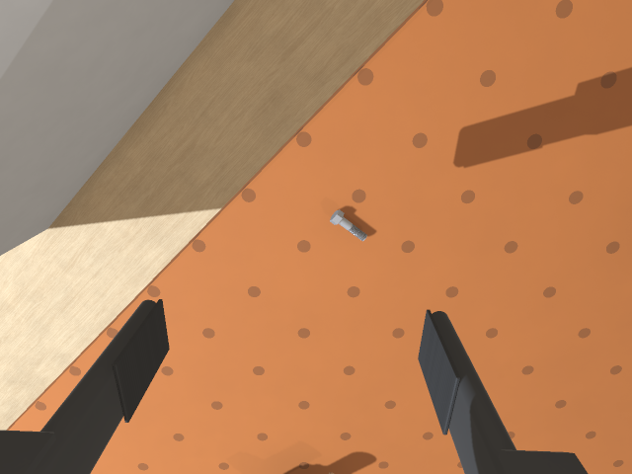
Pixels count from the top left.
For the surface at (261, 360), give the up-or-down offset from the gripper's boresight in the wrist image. 129 millimeters down
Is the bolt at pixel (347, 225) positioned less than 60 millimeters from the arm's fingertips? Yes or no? No
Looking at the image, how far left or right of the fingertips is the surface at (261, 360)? 39 millimeters to the left
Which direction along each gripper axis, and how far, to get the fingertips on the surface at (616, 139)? 205 millimeters to the right, 50 millimeters up and 140 millimeters forward
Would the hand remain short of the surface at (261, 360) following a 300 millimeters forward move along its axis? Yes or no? No
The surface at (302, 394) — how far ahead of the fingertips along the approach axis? 129 millimeters
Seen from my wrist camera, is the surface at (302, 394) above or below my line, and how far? 166 millimeters down
